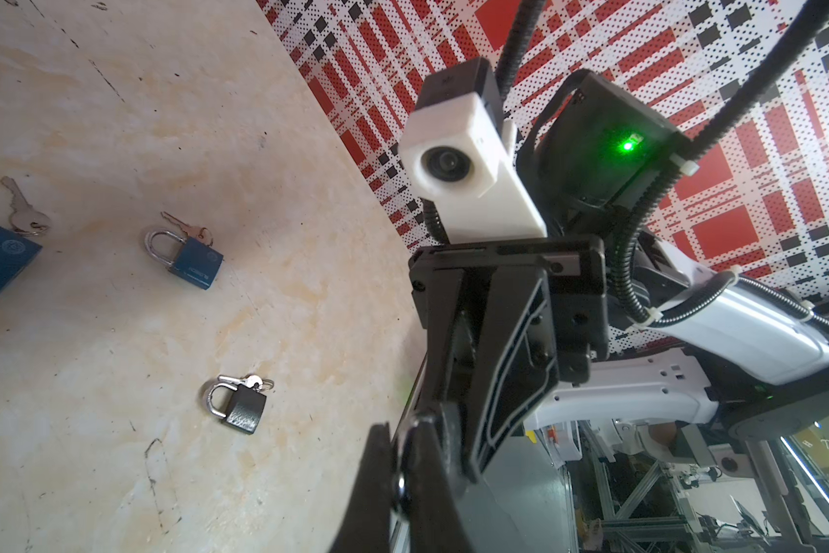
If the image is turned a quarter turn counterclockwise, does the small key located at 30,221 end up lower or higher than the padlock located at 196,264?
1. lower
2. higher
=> 1. lower
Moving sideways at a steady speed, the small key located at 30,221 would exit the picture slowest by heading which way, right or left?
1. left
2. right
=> 2. right
